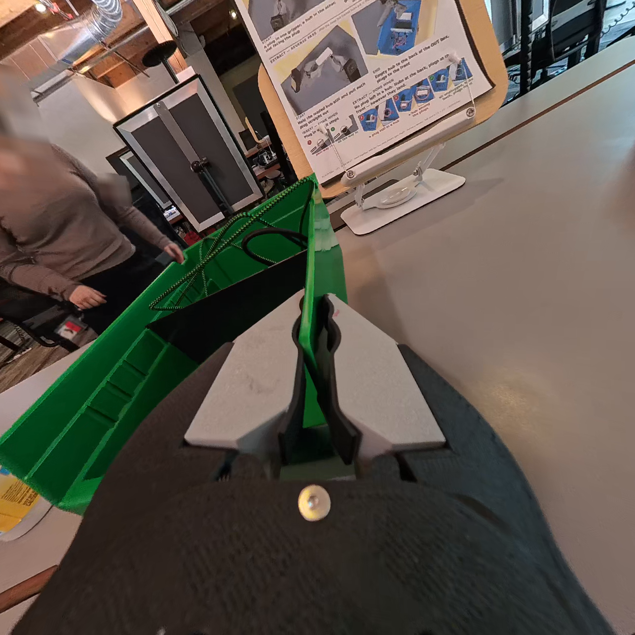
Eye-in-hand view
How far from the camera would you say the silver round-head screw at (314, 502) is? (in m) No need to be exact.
0.05 meters
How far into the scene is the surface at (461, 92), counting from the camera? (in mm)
396 millimeters
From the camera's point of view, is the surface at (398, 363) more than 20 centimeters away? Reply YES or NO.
NO
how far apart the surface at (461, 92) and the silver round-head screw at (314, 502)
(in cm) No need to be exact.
55 centimeters
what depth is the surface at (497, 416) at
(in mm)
209 millimeters
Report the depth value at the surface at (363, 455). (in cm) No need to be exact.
7 centimeters
